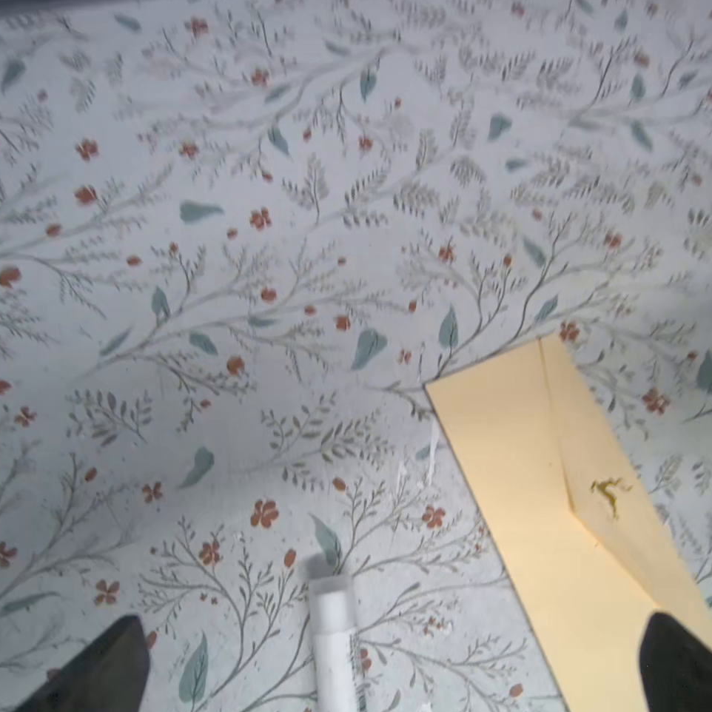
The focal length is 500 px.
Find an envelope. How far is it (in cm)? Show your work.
Pixel: (596, 570)
Opposite edges: (508, 571), (653, 506)
Apparent size = √((653 − 508)² + (571 − 506)²) = 159 px
Physical size ≈ 10.7 cm
Depth = focal length × physical size / apparent size = 500 × 10.7 / 159 = 33.6 cm
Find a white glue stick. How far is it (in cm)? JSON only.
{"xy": [330, 591], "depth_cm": 28.0}
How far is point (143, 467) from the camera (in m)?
0.307
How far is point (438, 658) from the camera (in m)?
0.288
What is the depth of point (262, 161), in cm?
39.2
